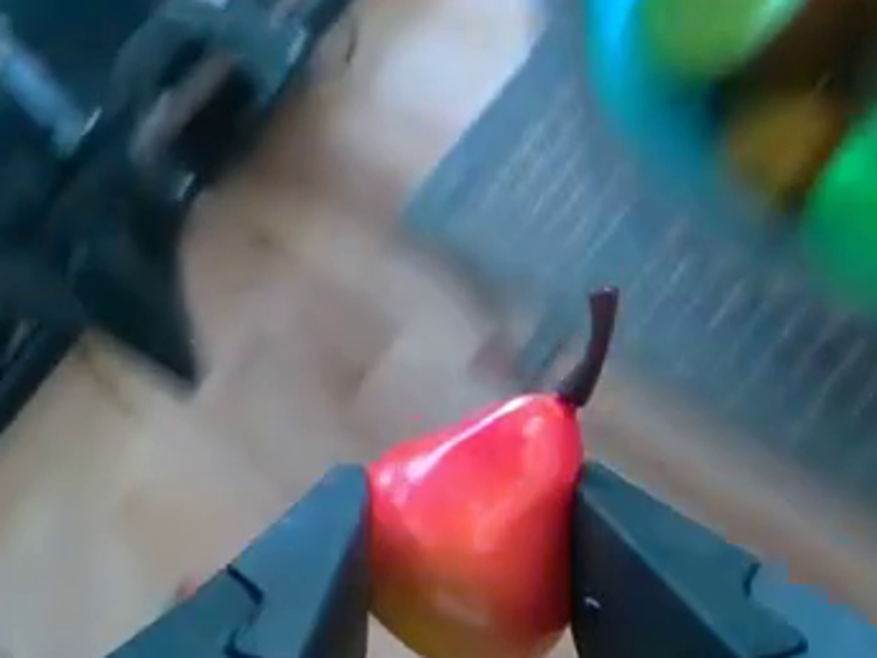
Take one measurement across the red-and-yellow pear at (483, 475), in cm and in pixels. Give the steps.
Actual size ~ 2.5 cm
Opposite edges: (377, 459), (576, 489)
Apparent size = sqrt((576 - 377)**2 + (489 - 459)**2) = 201 px
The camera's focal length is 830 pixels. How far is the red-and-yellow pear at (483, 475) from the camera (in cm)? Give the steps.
Distance from the camera = focal length * actual size / apparent size = 830 * 2.5 / 201 = 10.3 cm
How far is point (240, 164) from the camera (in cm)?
48.9
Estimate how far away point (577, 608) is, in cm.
9.5
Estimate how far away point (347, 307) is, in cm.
42.3
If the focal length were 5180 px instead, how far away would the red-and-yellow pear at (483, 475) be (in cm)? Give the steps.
Distance from the camera = focal length * actual size / apparent size = 5180 * 2.5 / 201 = 64.4 cm
